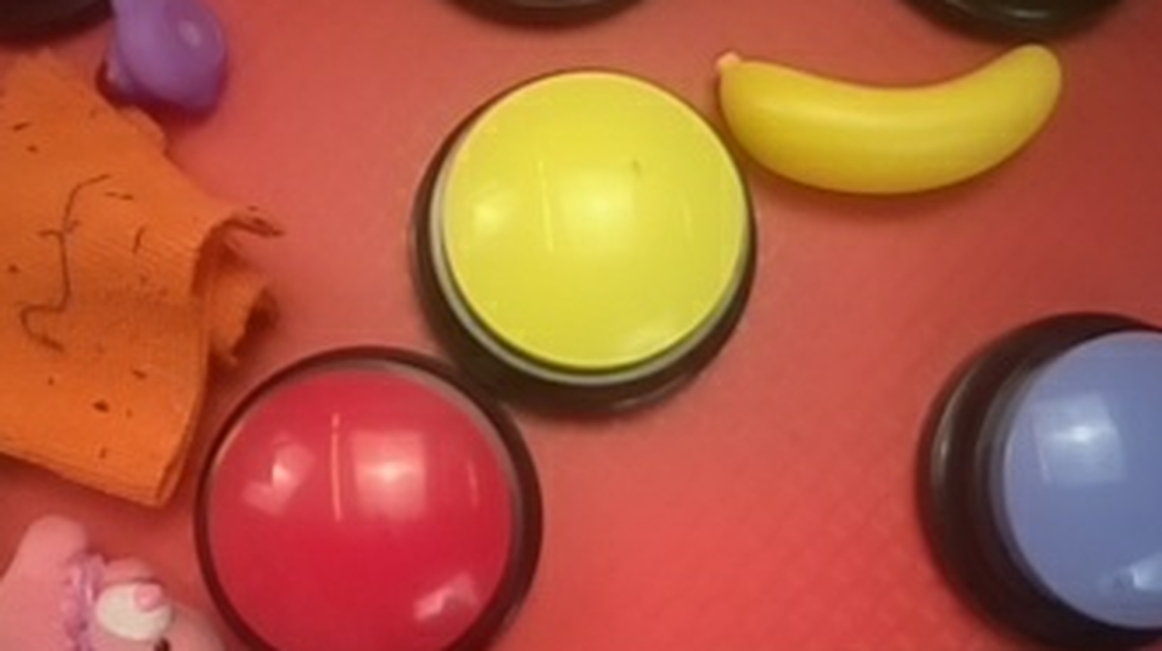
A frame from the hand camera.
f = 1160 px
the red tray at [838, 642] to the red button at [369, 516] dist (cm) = 13
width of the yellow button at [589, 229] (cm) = 8
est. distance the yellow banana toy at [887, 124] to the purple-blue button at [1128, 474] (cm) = 10
